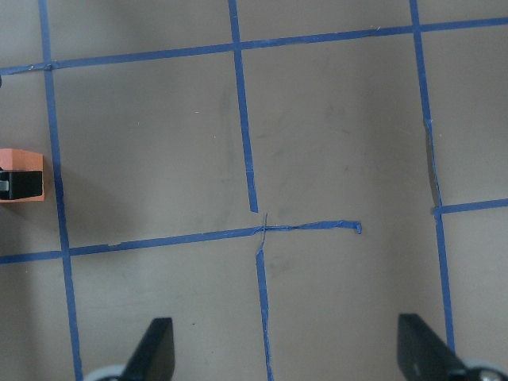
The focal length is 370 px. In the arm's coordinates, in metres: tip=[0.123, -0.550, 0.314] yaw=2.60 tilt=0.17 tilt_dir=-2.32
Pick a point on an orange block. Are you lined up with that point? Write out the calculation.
Orange block: pixel (13, 159)
Spot straight below the gripper: (259, 252)
Offset right in the image ≈ -0.271 m
Offset up in the image ≈ 0.116 m
Image right, in the arm's axes = (cos(yaw), sin(yaw)) = (cos(2.60), sin(2.60)) = (-0.857, 0.516)
Image up, in the arm's axes = (-sin(yaw), cos(yaw)) = (-0.516, -0.857)
Move = offset right × image right + offset up × image up = -0.271 × (-0.857, 0.516) + 0.116 × (-0.516, -0.857) = (0.172, -0.239) m
Target = tip + move = (0.123, -0.550) + (0.172, -0.239) = (0.295, -0.789) m
Length of the move = √(0.172² + (-0.239)²) = 0.294 m
Lined up (within 0.02 m)? 0.294 ≥ 0.02, so no
